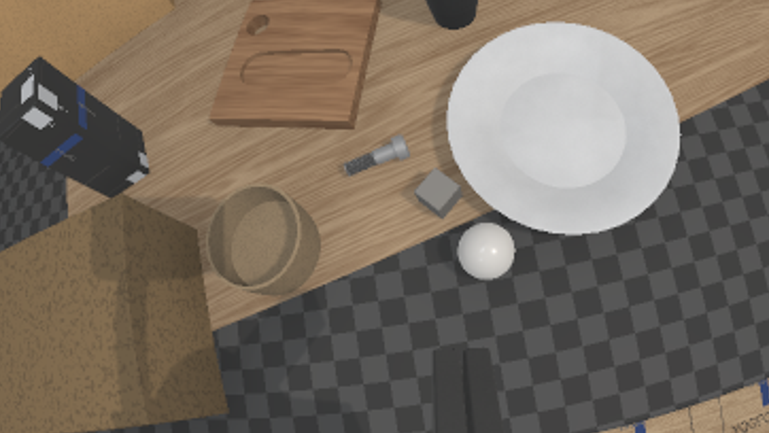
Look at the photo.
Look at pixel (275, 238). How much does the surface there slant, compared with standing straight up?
90°.
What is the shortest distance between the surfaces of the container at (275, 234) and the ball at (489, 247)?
8.6 centimeters.
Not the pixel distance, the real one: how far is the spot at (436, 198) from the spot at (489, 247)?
4.5 centimeters.
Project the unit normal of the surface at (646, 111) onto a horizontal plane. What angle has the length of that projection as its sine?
26°.
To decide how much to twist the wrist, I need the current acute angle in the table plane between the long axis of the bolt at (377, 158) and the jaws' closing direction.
20°.
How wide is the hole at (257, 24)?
2.0 centimeters.
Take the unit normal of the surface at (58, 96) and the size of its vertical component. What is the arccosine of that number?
90°.
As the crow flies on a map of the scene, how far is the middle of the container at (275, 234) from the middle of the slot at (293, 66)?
12.8 centimeters.
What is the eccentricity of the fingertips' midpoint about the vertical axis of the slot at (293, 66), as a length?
23.2 centimeters.
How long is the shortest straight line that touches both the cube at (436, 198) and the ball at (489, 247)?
1.9 centimeters.
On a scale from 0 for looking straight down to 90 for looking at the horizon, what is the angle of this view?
21°.
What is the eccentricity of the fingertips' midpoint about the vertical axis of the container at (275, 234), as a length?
14.4 centimeters.
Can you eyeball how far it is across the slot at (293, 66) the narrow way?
2.9 centimeters.
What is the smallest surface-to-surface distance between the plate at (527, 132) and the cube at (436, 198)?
0.5 centimeters.
